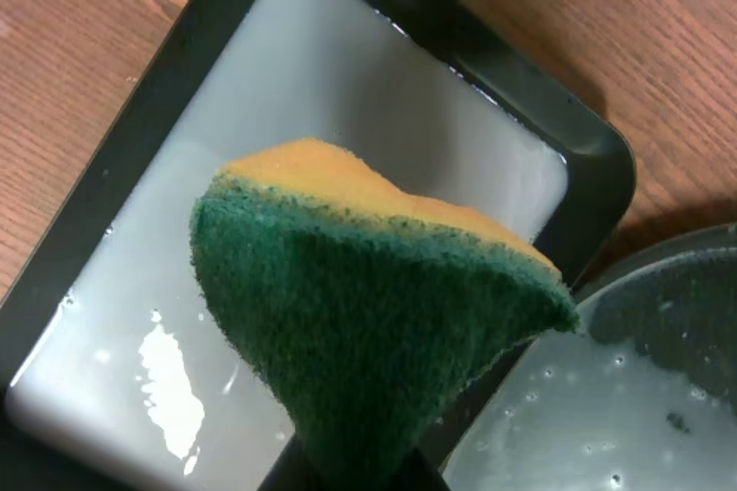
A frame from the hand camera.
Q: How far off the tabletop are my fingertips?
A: I'd estimate 14.0cm.
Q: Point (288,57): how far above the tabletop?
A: It's 0.0cm up.
